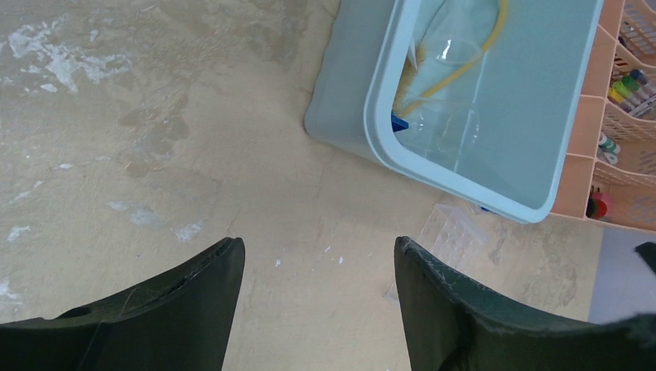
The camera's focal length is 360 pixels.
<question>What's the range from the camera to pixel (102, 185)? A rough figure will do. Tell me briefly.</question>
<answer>I'd estimate 26 centimetres.</answer>
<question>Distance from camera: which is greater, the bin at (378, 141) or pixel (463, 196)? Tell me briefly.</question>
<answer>Pixel (463, 196) sits farther back.</answer>
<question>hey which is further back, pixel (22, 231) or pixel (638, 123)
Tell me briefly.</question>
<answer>Pixel (638, 123), it's more distant.</answer>
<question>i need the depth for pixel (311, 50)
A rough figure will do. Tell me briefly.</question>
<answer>About 33 centimetres from the camera.</answer>
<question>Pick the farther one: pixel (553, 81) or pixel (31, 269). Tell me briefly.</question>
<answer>Pixel (553, 81) lies farther out.</answer>
